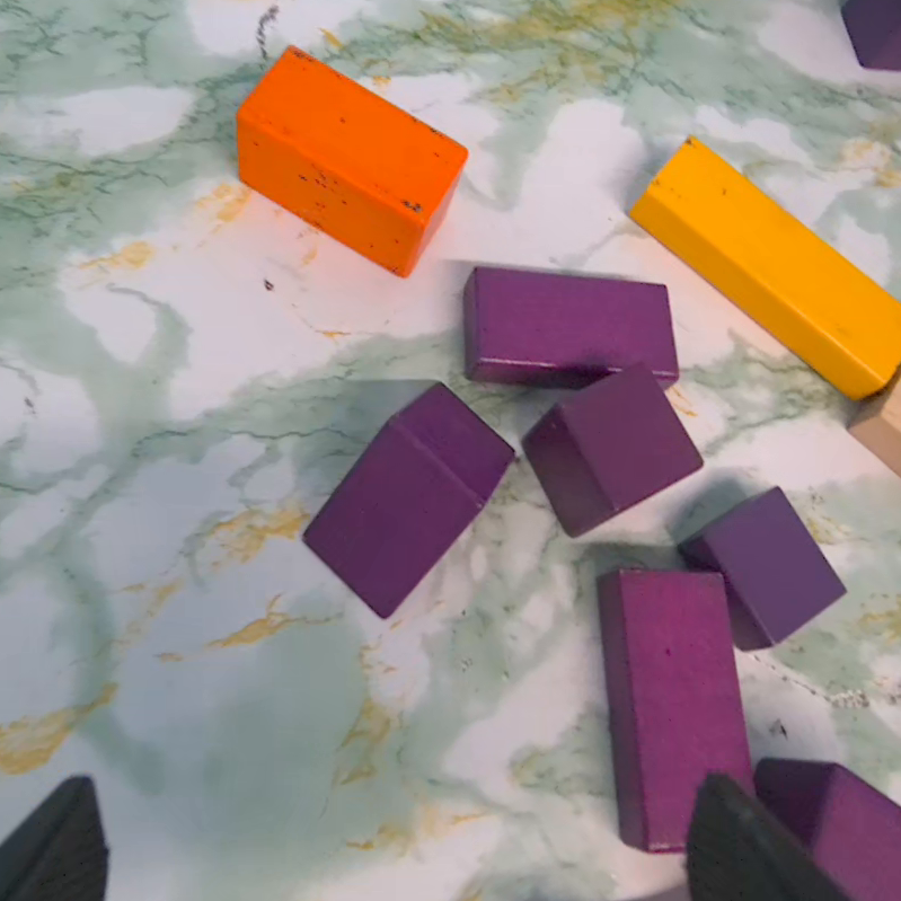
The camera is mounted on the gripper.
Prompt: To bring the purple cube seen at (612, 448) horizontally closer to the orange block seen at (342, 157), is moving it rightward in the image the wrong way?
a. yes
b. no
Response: a.

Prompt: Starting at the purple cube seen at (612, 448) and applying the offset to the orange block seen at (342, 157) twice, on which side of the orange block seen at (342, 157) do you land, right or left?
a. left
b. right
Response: a.

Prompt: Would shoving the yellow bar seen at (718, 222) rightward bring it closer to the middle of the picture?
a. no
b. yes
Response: a.

